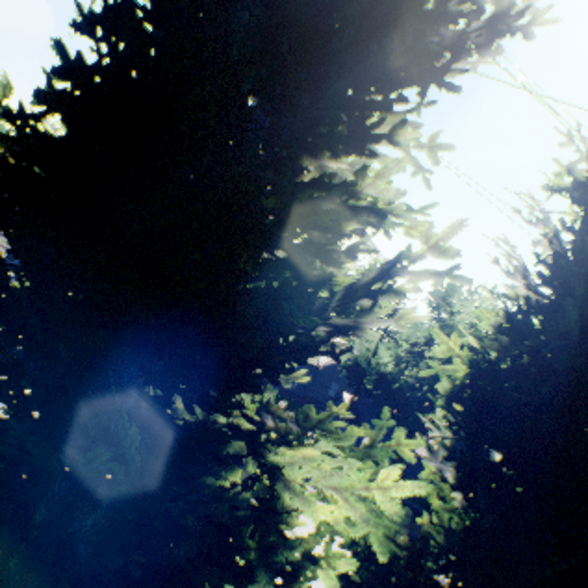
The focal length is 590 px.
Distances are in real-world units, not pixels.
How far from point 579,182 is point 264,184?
17.3 ft

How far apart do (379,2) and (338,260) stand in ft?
6.80

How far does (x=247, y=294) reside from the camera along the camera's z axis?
422 cm

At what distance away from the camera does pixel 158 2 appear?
4.57 meters

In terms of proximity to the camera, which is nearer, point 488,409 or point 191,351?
point 191,351

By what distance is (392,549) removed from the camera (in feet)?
21.8

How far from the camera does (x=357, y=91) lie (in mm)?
4390

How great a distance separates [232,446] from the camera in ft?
15.5

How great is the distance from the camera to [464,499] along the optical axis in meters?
7.43

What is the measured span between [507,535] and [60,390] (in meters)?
4.72

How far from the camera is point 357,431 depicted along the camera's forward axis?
5.23 m

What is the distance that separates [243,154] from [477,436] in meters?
4.68

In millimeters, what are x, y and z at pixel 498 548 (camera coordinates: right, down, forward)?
(1874, 2390, 5638)

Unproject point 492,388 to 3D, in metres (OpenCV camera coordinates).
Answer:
(2.28, 1.13, 7.18)

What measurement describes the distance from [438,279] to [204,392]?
82.1 inches

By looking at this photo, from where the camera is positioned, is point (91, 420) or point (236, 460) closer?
point (91, 420)

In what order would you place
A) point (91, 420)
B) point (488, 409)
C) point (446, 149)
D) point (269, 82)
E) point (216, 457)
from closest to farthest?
point (91, 420) → point (216, 457) → point (269, 82) → point (446, 149) → point (488, 409)

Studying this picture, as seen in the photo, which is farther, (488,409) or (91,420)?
(488,409)

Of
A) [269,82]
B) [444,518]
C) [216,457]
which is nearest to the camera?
[216,457]

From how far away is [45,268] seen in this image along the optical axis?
13.6 ft

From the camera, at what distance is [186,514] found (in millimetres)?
3273

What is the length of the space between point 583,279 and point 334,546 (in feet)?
42.7

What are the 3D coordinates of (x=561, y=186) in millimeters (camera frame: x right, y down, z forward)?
(3253, -1302, 7822)
